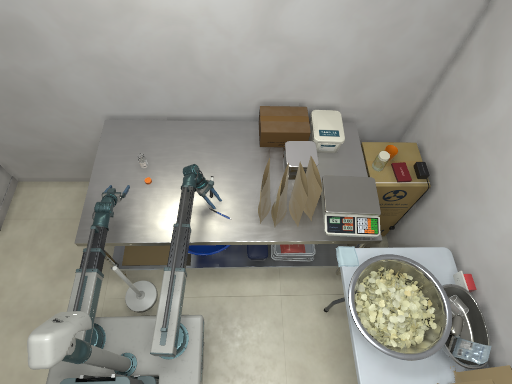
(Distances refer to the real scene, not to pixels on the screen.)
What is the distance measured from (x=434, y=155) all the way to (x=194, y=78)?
1456 mm

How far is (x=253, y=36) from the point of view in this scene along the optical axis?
1.719m

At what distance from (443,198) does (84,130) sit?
7.361ft

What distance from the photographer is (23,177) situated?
2.735 metres

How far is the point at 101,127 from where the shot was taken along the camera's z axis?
7.414 ft

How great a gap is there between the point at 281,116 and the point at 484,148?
3.436 ft

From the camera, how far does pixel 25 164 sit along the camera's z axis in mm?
2586

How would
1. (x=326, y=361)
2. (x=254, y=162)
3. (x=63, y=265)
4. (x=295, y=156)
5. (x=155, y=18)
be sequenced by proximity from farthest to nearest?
(x=63, y=265)
(x=326, y=361)
(x=254, y=162)
(x=295, y=156)
(x=155, y=18)

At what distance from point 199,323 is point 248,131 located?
3.895 ft

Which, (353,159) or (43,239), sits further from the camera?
(43,239)

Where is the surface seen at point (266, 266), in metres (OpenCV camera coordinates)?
(0.069, 0.486, 2.275)

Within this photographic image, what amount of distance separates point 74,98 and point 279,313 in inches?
73.52

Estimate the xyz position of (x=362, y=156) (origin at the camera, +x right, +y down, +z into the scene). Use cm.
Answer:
(65.2, -21.7, 213.2)

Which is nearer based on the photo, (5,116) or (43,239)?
(5,116)

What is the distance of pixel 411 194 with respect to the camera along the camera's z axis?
83.75 inches

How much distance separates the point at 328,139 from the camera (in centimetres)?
202.0

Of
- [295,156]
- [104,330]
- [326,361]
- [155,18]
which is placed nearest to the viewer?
[104,330]

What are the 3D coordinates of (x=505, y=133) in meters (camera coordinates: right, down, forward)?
(1.081, -0.253, 1.509)

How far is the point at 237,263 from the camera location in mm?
2275

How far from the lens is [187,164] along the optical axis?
2.038m

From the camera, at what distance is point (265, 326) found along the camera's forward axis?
2325 mm

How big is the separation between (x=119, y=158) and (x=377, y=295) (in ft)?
5.169

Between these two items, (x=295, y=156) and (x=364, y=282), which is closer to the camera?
(x=364, y=282)
